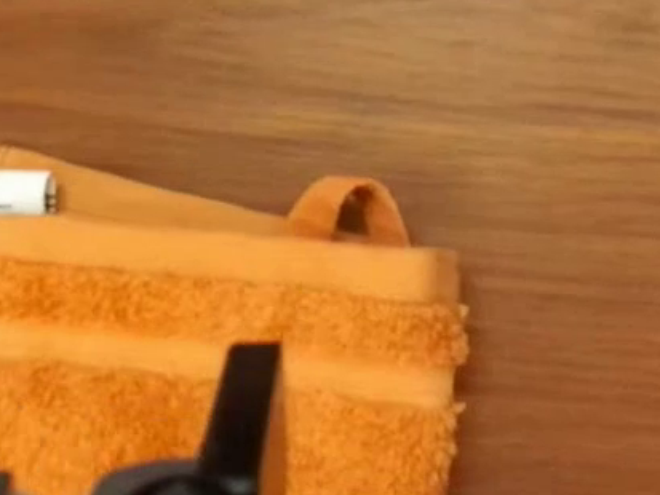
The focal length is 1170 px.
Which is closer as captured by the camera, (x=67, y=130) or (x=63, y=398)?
(x=63, y=398)

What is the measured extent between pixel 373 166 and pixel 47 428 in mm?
107

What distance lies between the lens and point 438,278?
27.6 centimetres

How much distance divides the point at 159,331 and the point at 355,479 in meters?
0.061

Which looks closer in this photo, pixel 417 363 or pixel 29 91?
pixel 417 363

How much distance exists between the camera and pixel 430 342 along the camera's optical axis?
10.89 inches

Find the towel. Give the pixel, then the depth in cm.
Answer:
[141, 302], 29.5 cm

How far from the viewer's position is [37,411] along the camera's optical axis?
0.299 metres

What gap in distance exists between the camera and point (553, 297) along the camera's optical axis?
30.2cm

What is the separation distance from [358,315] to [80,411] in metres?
0.075

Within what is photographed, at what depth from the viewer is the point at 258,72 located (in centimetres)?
32.1

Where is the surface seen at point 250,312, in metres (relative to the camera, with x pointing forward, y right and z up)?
(0.287, -0.019, -0.016)

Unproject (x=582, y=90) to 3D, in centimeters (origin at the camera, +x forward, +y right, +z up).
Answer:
(30.3, 6.6, 4.1)

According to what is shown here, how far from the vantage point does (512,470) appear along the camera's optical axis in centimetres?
30.1

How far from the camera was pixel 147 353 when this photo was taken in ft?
0.965

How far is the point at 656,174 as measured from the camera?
29.8 cm

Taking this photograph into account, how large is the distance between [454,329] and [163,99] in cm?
10.7

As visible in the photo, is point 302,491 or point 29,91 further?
point 29,91
